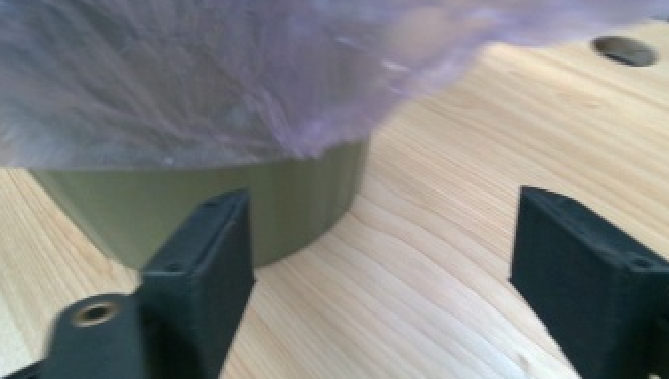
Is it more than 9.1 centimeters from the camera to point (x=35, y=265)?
Yes.

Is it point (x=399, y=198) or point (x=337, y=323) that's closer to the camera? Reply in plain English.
Between point (x=337, y=323) and point (x=399, y=198), the nearer to the camera turns out to be point (x=337, y=323).

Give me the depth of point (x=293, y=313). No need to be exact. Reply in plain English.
Point (x=293, y=313) sits 19 centimeters from the camera.

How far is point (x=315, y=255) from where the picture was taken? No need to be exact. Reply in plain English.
The depth at point (x=315, y=255) is 21 centimeters.

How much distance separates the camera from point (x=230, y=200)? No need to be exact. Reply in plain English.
The distance from the camera to point (x=230, y=200) is 9 centimeters.

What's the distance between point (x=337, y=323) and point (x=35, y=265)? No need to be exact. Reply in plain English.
From point (x=337, y=323) to point (x=35, y=265) it is 14 centimeters.

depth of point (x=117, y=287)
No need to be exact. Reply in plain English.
The distance between the camera and point (x=117, y=287) comes out to 20 centimeters.

